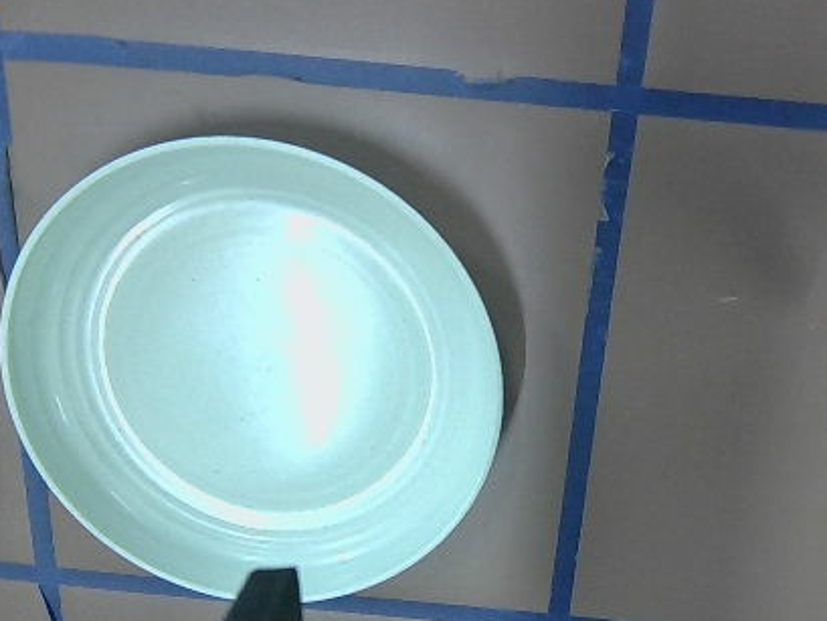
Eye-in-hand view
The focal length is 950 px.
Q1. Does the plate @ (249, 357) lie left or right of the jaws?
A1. Left

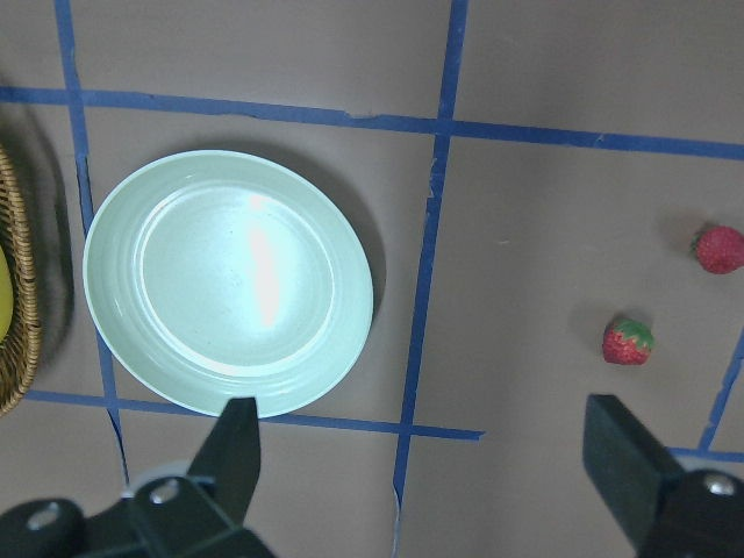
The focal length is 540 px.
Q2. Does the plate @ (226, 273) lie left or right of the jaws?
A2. Left

